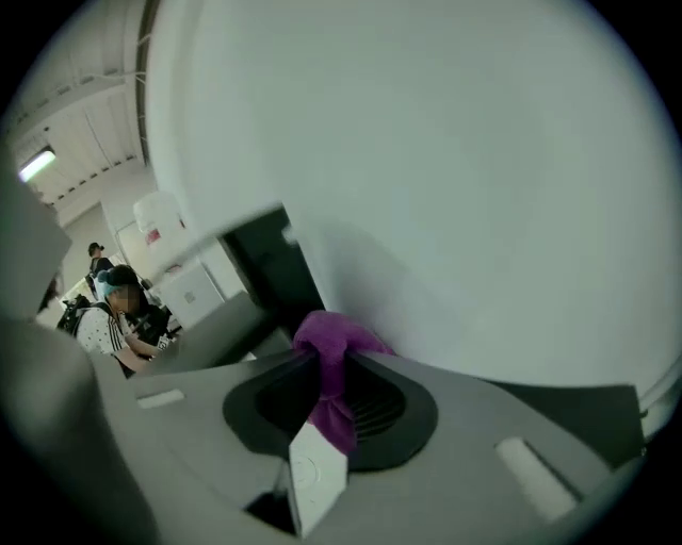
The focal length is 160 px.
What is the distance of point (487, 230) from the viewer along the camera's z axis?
0.075m

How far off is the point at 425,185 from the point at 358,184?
0.045 m

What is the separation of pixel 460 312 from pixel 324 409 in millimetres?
131

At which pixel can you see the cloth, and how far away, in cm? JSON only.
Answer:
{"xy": [334, 357], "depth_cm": 9.5}

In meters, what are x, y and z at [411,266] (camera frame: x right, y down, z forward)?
(0.054, -0.002, 0.116)

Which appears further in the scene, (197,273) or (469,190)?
(197,273)

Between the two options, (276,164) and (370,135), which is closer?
(370,135)

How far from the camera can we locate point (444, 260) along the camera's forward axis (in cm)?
10.0

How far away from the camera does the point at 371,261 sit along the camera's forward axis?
134mm

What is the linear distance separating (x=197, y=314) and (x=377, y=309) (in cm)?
111.6

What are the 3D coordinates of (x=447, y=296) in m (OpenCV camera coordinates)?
(0.082, 0.021, 0.111)

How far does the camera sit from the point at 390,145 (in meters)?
0.079

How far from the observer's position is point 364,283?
0.153 meters

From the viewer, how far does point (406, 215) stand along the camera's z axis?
0.325ft

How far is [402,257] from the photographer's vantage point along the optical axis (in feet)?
0.383

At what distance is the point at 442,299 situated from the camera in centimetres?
11.5

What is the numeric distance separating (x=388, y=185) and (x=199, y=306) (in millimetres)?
1144

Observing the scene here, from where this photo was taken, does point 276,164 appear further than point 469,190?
Yes
